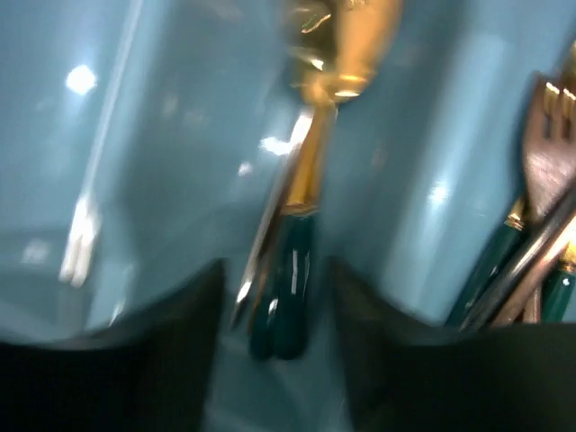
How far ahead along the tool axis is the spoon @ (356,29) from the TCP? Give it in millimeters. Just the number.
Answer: 96
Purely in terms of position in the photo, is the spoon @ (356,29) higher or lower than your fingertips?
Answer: higher
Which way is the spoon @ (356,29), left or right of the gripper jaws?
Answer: right
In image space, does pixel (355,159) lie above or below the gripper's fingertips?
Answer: above
